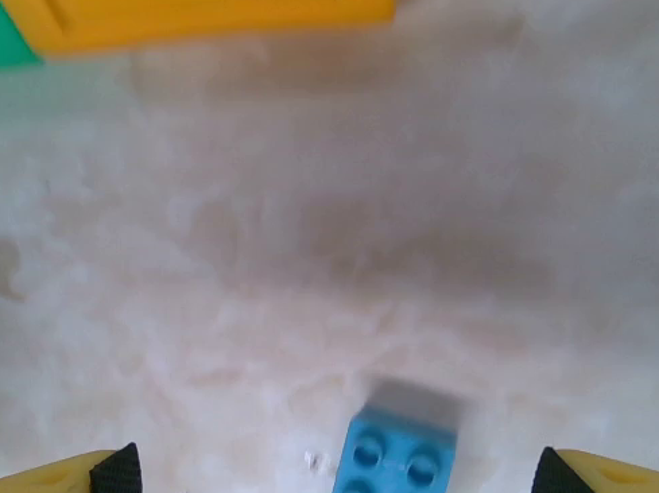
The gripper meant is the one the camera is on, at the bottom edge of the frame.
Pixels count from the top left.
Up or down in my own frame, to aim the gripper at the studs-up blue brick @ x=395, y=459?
Move down.
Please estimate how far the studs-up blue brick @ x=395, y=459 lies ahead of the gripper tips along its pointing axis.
4.6 cm or so.
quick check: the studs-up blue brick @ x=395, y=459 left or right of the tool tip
Should be right.
